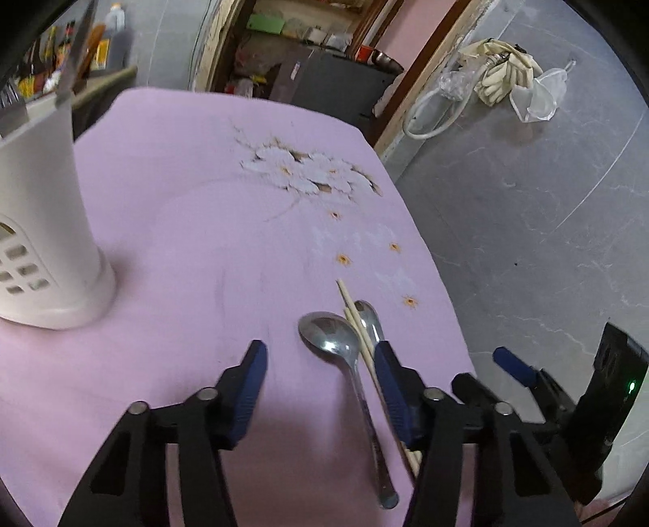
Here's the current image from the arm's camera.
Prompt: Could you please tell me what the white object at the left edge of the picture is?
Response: A utensil holder

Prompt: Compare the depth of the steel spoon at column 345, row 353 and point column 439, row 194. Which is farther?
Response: Point column 439, row 194.

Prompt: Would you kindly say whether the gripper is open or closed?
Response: It is open

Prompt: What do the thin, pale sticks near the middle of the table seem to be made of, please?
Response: Wood or bamboo

